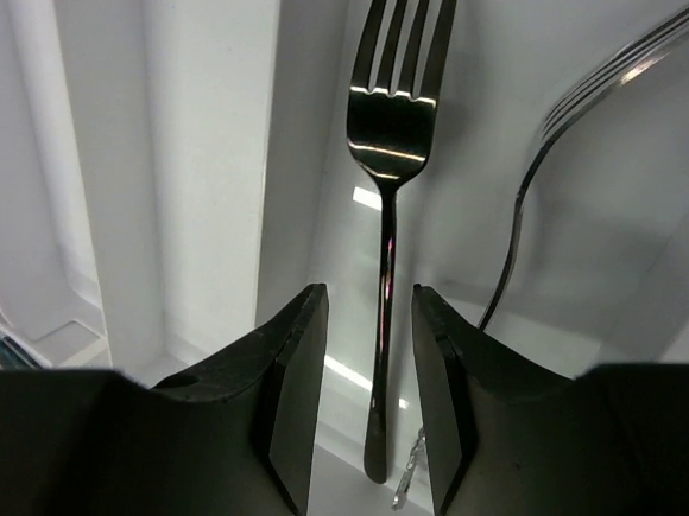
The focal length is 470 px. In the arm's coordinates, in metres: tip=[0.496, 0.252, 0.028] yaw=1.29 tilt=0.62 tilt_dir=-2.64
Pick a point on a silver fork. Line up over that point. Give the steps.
Silver fork: pixel (391, 119)
Going straight down, the gripper lands at: (375, 286)
Offset right in the image ≈ 0.011 m
Offset up in the image ≈ 0.057 m
Image right, in the arm's axes = (cos(yaw), sin(yaw)) = (cos(1.29), sin(1.29)) = (0.277, 0.961)
Image up, in the arm's axes = (-sin(yaw), cos(yaw)) = (-0.961, 0.277)
Move = offset right * image right + offset up * image up = 0.011 * (0.277, 0.961) + 0.057 * (-0.961, 0.277) = (-0.052, 0.026) m
New position = tip + move = (0.496, 0.252) + (-0.052, 0.026) = (0.444, 0.278) m
Length of the move = sqrt((-0.052)^2 + 0.026^2) = 0.058 m
Lined up before moving (within 0.02 m)? 0.058 >= 0.02, so no
